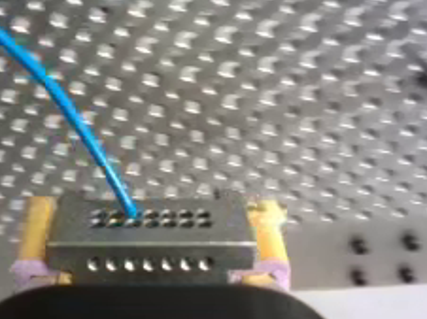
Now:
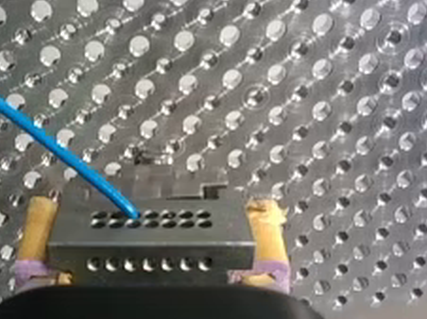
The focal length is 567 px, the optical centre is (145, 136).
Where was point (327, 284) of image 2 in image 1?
out of view
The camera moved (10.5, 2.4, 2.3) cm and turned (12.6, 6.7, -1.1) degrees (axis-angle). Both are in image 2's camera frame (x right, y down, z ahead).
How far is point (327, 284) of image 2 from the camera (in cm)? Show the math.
Match in image 1: out of view, so can't triangulate
Estimated depth ≈ 31.0 cm
